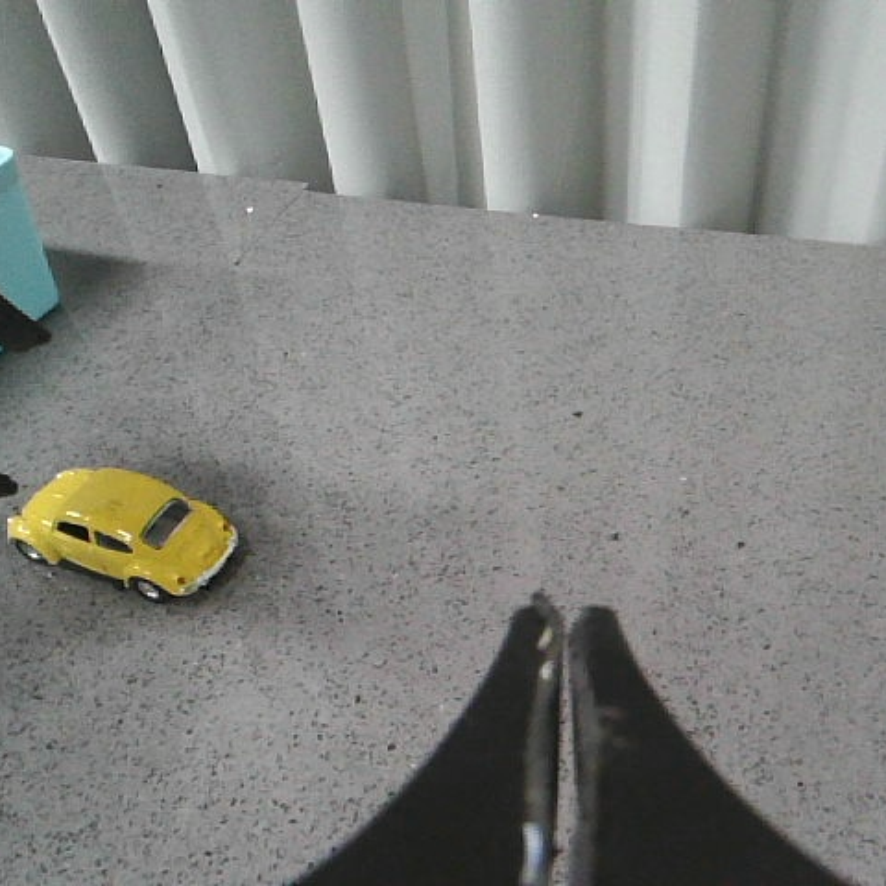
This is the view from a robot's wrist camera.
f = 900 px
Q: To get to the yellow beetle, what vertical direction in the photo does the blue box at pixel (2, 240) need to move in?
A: down
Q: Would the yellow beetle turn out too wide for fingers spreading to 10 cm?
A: no
